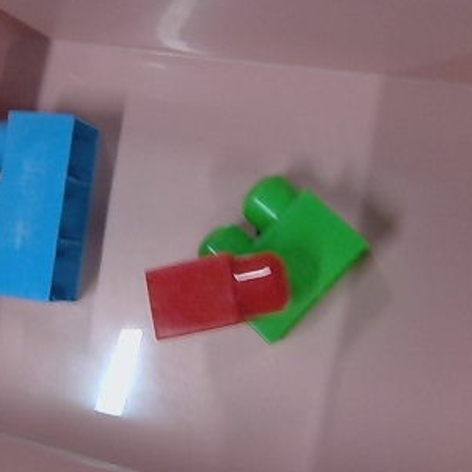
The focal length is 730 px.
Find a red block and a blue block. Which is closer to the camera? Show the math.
Red block: pixel (221, 290), depth: about 30.9 cm
Blue block: pixel (44, 154), depth: about 37.4 cm
Comparison: 30.9 < 37.4
Answer: red block
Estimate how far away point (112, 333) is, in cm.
39.3
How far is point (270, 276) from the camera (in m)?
0.313
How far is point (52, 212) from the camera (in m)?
0.371
